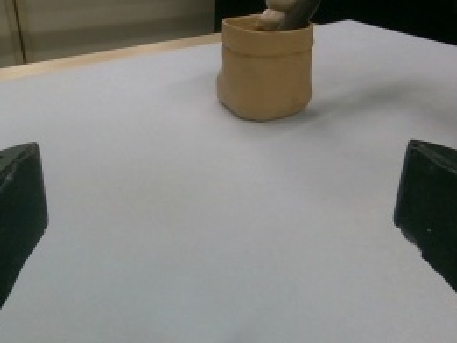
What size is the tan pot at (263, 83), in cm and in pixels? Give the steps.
Physical size ≈ 7.4 cm
Edges: (263, 120), (266, 32)
Apparent size = √((266 − 263)² + (120 − 32)²) = 88 px
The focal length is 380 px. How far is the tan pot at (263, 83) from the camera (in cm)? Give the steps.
Distance from the camera = focal length × physical size ÷ apparent size = 380 × 7.4 ÷ 88 = 32.0 cm
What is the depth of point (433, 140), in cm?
30.9
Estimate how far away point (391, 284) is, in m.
0.185
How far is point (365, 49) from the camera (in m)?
0.520
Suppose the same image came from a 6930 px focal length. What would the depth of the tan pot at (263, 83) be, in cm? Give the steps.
Distance from the camera = focal length × physical size ÷ apparent size = 6930 × 7.4 ÷ 88 = 582.8 cm
